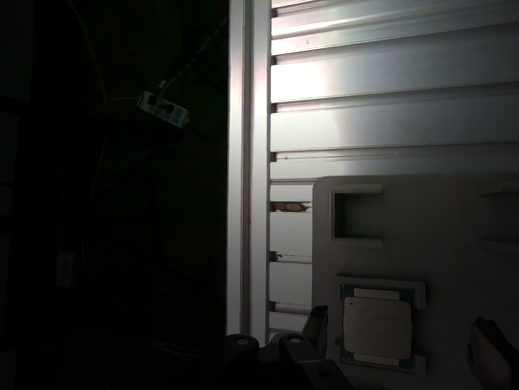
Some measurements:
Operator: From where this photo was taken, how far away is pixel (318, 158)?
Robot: 24.0 cm
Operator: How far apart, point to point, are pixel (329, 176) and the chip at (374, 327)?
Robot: 10.8 cm
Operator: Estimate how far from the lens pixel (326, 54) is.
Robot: 23.9 cm
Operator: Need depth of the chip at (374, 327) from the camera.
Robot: 21.4 cm
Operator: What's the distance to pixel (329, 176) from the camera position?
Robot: 23.4 cm
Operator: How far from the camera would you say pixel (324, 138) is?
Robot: 23.8 cm
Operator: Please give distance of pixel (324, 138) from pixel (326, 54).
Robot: 6.3 cm
